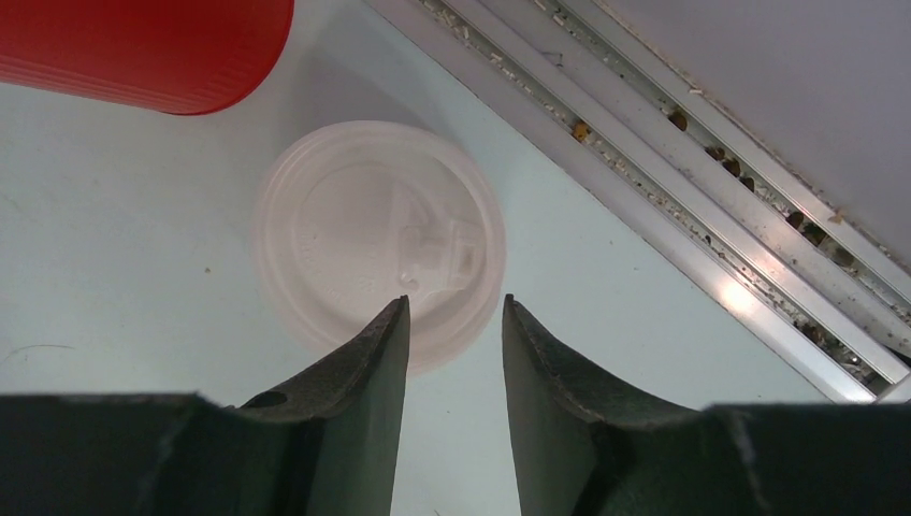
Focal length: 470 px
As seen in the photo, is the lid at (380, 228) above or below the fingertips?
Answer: Above.
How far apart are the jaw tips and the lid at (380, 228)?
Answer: Approximately 4.8 cm.
